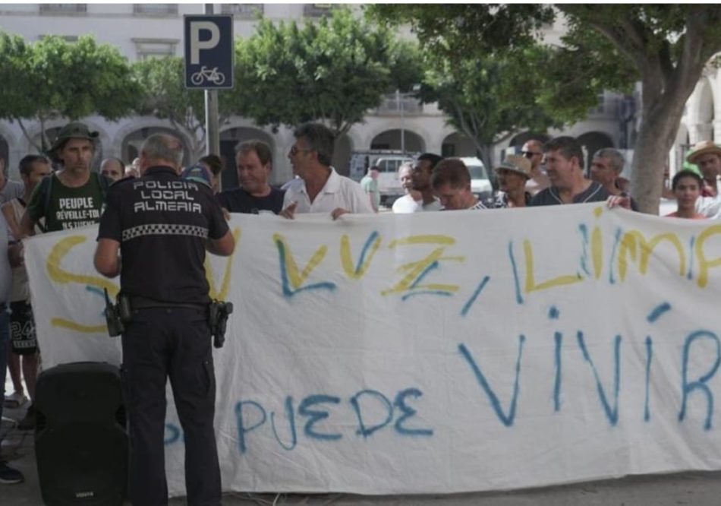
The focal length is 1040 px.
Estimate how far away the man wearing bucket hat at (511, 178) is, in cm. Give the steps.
Opposite edges: (513, 154), (514, 207)
Real span ≈ 31.9 cm
Span in the image = √((514 - 513)² + (207 - 154)²) = 53 px
Distance = focal length × real span / span in the image = 1040 × 31.9 / 53 = 626.0 cm
